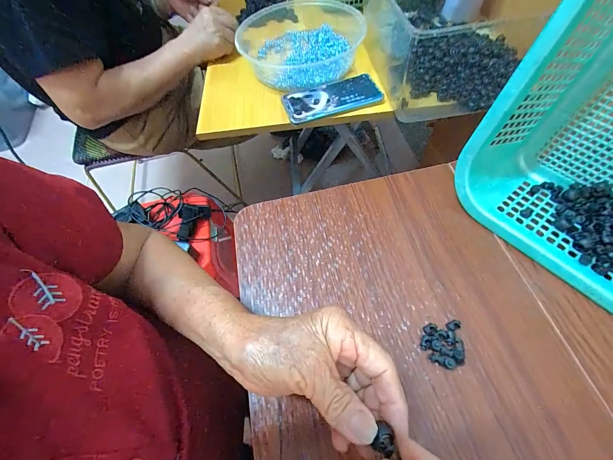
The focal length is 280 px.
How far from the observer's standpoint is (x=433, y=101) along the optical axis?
1.602 ft

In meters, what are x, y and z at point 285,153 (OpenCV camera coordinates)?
(-0.084, -0.303, 1.104)

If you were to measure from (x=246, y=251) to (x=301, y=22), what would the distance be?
0.647 m

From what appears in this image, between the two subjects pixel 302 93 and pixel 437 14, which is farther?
pixel 437 14

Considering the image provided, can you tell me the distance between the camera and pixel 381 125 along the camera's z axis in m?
1.103

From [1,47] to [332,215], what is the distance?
24.06 inches

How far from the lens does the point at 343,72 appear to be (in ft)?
1.745

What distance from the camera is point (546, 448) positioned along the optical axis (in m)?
0.220

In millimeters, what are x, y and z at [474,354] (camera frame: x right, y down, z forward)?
(154, 114, 256)

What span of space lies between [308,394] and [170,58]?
25.84 inches

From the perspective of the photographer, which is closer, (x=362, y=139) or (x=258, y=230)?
(x=258, y=230)

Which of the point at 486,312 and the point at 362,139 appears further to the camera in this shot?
the point at 362,139

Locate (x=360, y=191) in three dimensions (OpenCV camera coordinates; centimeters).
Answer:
(6.9, -4.9, 36.1)

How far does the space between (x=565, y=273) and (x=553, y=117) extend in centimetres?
17.8

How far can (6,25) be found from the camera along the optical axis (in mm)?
429

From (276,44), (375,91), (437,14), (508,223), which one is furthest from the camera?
(437,14)

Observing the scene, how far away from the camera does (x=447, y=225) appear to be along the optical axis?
1.071 feet

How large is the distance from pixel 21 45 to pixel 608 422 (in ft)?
2.820

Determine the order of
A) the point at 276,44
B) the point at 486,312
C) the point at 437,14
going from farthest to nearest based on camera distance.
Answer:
the point at 437,14 → the point at 276,44 → the point at 486,312

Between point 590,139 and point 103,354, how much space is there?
49.8 cm

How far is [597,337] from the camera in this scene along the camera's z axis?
10.03 inches

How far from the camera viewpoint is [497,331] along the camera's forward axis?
264 mm

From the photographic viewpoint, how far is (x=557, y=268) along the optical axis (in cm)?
28.5
